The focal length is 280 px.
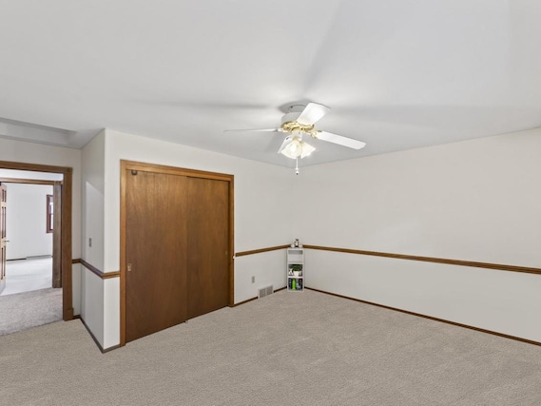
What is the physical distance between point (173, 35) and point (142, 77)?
556 mm

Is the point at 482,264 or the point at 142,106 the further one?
the point at 482,264

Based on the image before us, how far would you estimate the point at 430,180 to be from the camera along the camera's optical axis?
12.4 feet

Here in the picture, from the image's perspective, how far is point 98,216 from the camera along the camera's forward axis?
3.02 m

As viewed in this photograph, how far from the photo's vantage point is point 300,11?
1233 mm

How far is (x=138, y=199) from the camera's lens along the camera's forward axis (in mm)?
3149

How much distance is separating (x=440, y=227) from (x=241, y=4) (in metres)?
3.63

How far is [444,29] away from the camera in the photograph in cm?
136

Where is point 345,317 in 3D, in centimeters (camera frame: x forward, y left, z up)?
(376, -102, -155)

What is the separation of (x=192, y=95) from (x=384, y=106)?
1.59 m

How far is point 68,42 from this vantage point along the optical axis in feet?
4.69

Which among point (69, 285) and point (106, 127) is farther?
point (69, 285)

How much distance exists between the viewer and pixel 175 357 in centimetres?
270

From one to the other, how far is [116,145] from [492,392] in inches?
161

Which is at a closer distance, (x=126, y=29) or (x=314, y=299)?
(x=126, y=29)

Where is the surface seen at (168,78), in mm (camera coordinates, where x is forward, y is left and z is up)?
(1838, 680, 832)

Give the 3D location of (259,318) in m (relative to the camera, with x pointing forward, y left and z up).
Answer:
(3.71, 0.15, -1.55)

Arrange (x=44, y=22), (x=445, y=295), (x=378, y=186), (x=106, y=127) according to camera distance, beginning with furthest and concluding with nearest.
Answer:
(x=378, y=186) → (x=445, y=295) → (x=106, y=127) → (x=44, y=22)

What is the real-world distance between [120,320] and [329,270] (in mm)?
3241

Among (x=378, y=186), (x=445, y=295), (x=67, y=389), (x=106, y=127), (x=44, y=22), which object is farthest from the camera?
(x=378, y=186)

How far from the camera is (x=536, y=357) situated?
2723 millimetres

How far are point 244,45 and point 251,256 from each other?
3.52m

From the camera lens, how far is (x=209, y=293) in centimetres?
393
